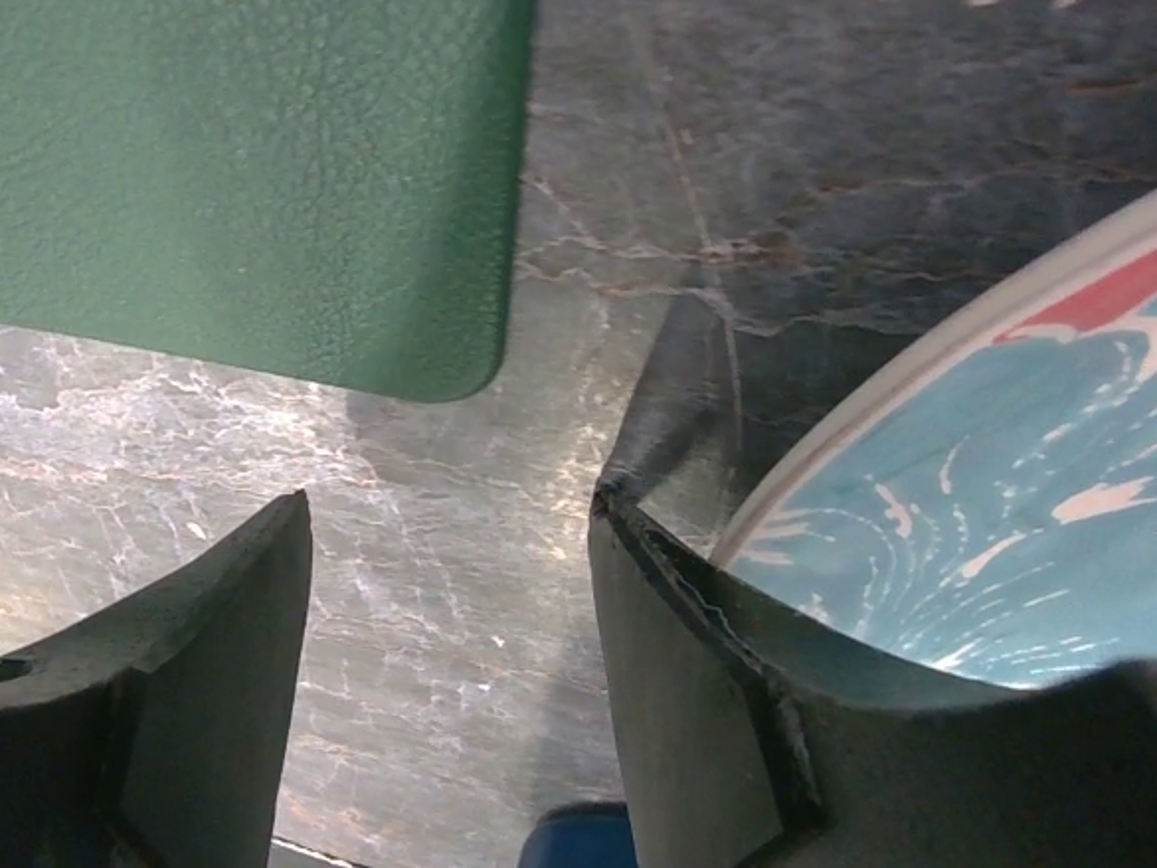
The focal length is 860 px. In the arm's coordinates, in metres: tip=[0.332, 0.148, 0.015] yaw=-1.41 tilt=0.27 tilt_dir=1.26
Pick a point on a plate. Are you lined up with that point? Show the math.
Plate: at (1025, 520)
Spot straight below the gripper: (460, 477)
Offset right in the image ≈ 0.080 m
Offset up in the image ≈ 0.030 m, ignoring height (the point only appears below the landing spot because of the viewpoint)
Image right, in the arm's axes = (cos(yaw), sin(yaw)) = (cos(-1.41), sin(-1.41)) = (0.160, -0.987)
Image up, in the arm's axes = (-sin(yaw), cos(yaw)) = (0.987, 0.160)
Move = offset right × image right + offset up × image up = 0.080 × (0.160, -0.987) + 0.030 × (0.987, 0.160) = (0.042, -0.074) m
Target = tip + move = (0.332, 0.148) + (0.042, -0.074) = (0.374, 0.074) m
Distance to move = √(0.042² + (-0.074)²) = 0.085 m
Lined up (within 0.02 m)? 0.085 ≥ 0.02, so no
